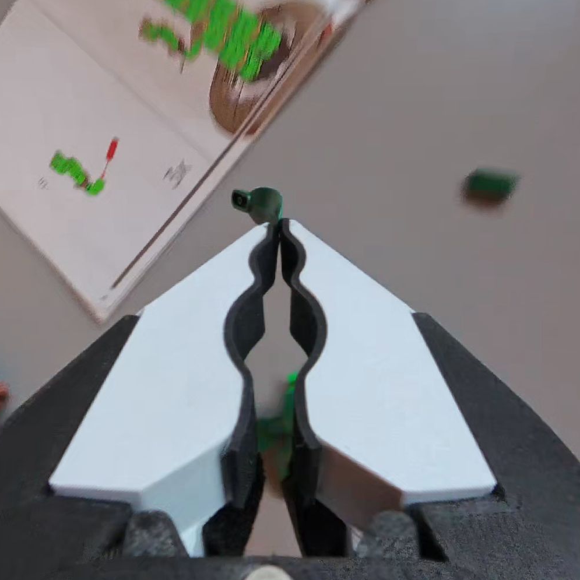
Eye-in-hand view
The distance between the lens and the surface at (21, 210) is 0.254 meters.
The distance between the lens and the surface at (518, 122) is 0.192 meters.
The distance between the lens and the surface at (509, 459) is 0.070 meters.
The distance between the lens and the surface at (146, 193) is 0.235 meters.
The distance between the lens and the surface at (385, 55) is 0.207 meters.
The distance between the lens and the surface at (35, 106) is 0.256 meters.
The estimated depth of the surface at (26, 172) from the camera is 0.255 meters.
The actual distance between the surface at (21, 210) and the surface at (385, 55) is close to 0.206 meters.
